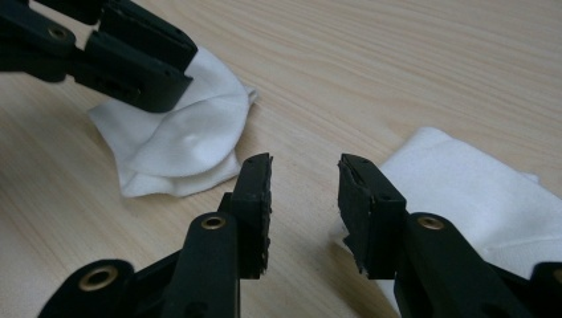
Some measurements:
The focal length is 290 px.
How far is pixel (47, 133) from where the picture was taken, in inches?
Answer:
Roughly 7.1 inches from the viewpoint.
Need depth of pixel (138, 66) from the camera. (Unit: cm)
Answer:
The depth is 12.0 centimetres.
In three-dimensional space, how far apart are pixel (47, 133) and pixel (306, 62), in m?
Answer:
I get 0.175 metres.
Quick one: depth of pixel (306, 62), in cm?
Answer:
20.5 centimetres, roughly.
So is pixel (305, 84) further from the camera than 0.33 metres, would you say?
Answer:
Nope.
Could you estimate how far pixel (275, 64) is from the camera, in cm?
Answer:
Roughly 20.5 centimetres from the viewpoint.
